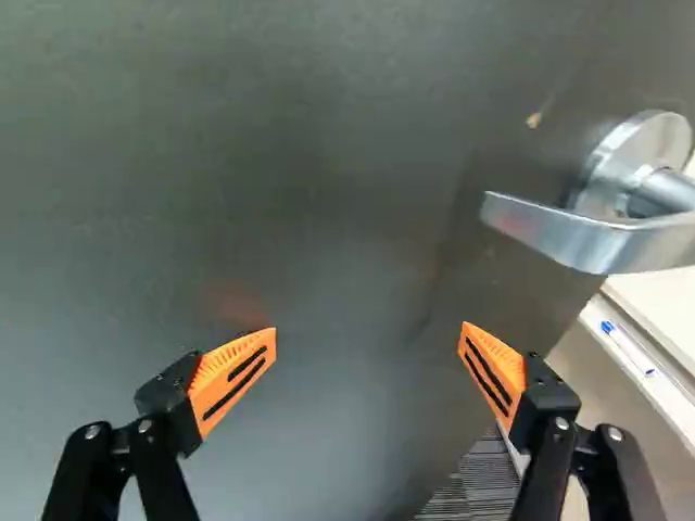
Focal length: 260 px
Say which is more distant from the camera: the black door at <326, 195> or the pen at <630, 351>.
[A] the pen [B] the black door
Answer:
[A]
